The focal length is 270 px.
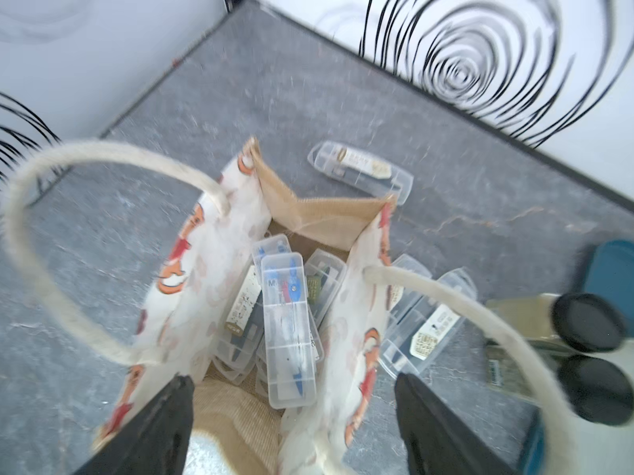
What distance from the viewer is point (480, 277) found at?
34.0 cm

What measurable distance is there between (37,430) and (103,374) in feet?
0.272

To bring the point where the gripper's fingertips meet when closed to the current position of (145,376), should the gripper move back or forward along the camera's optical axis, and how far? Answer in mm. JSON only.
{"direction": "forward", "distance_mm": 79}

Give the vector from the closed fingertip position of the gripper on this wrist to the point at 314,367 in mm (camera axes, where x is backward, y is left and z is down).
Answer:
(-149, -4, 60)

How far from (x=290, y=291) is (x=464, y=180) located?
27.9 centimetres

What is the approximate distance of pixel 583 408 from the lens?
210mm

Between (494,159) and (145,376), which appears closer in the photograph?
(145,376)

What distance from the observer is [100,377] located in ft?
0.943

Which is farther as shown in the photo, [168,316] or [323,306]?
[323,306]

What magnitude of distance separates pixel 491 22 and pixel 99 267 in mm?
573

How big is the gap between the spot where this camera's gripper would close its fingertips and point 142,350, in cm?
13.4

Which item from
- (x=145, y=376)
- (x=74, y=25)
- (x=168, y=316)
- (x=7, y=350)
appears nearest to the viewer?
(x=145, y=376)

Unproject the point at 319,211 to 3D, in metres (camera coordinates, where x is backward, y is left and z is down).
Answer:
(-0.220, -0.001, -0.020)

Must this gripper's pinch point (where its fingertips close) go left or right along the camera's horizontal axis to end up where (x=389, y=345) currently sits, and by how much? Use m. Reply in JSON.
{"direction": "right", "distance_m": 0.086}

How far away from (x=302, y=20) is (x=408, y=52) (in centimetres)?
20.0

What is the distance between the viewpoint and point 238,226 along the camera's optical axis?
253mm

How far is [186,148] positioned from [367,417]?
1.308 feet

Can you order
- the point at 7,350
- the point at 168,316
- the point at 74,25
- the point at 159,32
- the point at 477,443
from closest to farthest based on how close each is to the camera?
1. the point at 477,443
2. the point at 168,316
3. the point at 7,350
4. the point at 74,25
5. the point at 159,32

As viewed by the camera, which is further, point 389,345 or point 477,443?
point 389,345

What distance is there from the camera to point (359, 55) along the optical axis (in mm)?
452

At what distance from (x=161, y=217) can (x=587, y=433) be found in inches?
20.42

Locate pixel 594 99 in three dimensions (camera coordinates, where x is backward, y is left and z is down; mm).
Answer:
(-346, -327, -152)

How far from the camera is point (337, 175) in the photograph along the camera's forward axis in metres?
0.365

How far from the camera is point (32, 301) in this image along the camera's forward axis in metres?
0.308

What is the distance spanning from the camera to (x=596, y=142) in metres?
0.374

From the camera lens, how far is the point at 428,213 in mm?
360

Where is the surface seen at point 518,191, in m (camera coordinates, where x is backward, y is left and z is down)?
(-0.374, -0.262, -0.057)
